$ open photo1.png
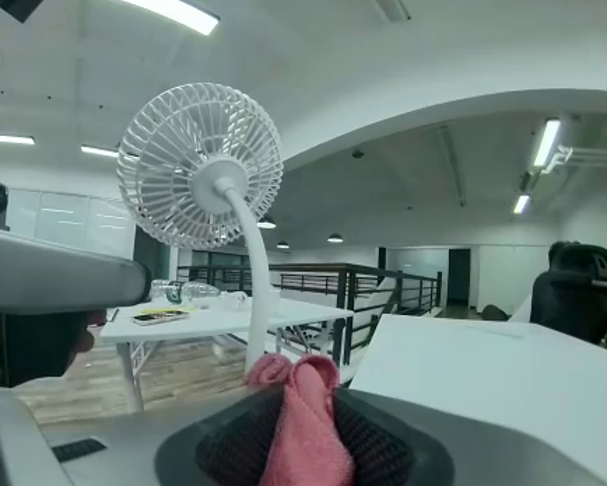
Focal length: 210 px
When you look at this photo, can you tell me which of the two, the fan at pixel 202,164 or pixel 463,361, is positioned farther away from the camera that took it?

pixel 463,361

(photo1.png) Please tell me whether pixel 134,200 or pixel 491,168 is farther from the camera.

pixel 491,168

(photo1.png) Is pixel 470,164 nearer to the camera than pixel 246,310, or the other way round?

pixel 246,310

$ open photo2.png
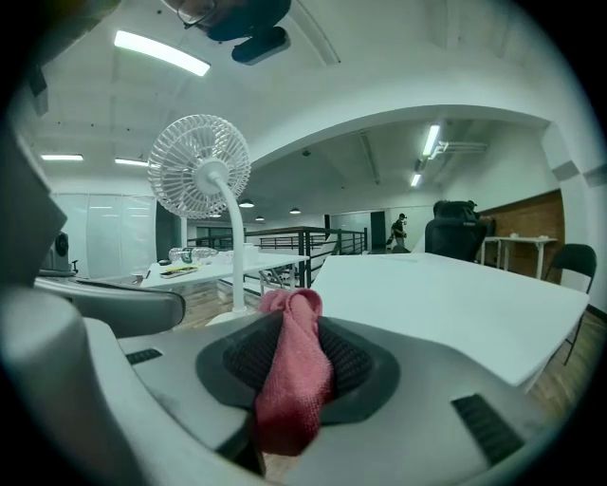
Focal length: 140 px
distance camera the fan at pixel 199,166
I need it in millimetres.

142 mm

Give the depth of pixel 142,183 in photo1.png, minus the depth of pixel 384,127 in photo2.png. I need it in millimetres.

-2346 mm

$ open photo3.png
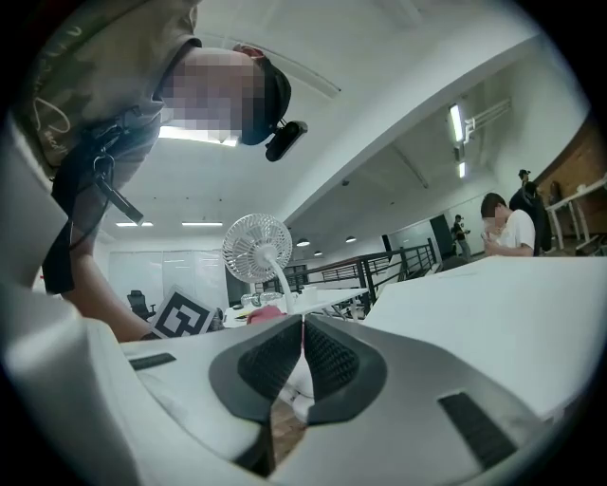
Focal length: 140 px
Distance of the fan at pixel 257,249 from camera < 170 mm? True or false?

false

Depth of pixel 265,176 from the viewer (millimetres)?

3500 mm

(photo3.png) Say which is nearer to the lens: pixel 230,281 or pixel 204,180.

pixel 204,180

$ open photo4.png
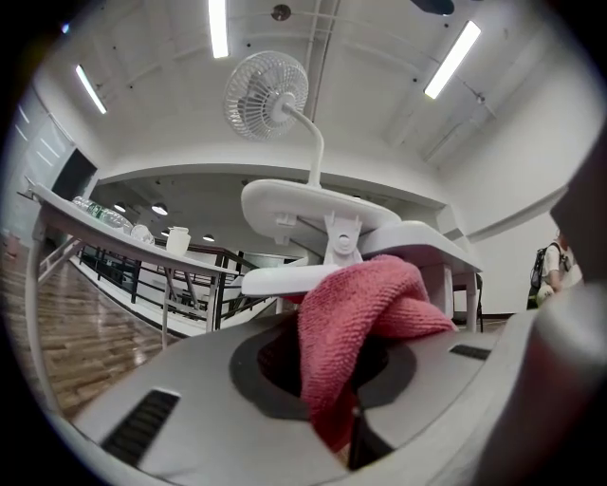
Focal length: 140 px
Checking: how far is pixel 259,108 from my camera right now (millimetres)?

141 mm

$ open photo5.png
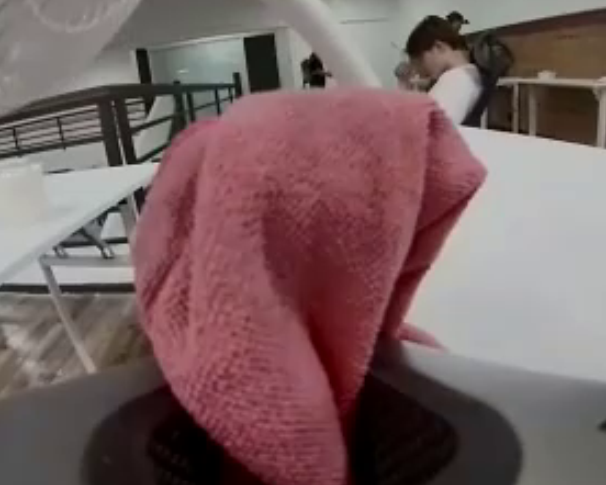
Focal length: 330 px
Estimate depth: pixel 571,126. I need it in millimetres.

2650 mm

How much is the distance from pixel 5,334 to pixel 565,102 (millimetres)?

4599 mm

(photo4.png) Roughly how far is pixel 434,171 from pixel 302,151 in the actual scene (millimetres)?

2718 mm

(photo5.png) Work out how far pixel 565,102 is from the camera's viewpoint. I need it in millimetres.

2613 mm

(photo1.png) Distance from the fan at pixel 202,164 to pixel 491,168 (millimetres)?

5236 mm

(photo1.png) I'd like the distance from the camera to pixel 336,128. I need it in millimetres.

1827 mm

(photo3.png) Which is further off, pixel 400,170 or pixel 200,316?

pixel 400,170

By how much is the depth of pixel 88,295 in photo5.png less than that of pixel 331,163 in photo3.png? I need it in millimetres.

316 mm

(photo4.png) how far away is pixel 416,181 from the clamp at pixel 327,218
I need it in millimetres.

2759 mm

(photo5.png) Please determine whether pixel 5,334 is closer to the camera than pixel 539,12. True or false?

true

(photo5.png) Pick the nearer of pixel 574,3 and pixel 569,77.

pixel 574,3

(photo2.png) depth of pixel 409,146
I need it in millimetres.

2908 mm

